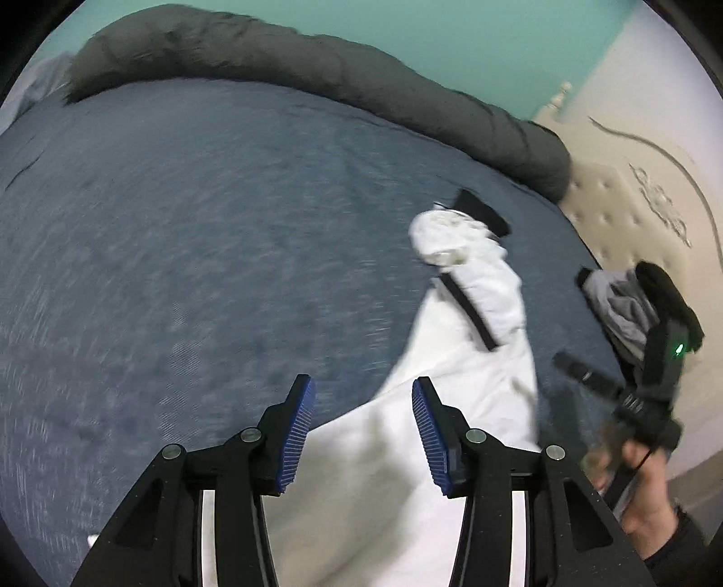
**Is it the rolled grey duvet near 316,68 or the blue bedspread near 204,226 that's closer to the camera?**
the blue bedspread

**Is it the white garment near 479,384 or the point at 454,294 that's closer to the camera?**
the white garment near 479,384

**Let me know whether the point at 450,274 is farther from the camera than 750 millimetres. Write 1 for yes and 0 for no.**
0

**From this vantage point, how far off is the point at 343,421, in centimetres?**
18.6 centimetres

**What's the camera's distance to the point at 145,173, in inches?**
8.8 inches

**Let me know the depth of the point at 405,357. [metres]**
0.240 metres

